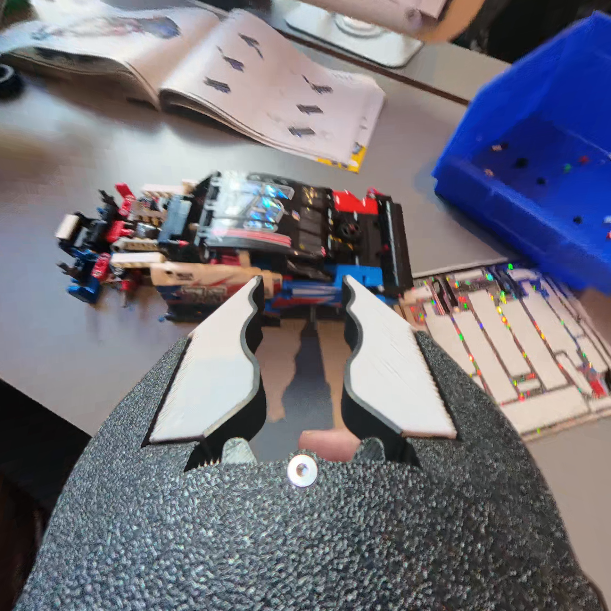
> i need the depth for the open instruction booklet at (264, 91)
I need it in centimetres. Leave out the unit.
34.3
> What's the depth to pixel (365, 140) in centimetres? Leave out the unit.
34.2
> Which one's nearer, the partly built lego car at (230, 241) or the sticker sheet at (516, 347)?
partly built lego car
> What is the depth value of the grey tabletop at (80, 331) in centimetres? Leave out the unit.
21.4
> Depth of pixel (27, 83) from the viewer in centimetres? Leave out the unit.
33.0
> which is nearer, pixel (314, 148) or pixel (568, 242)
pixel (568, 242)
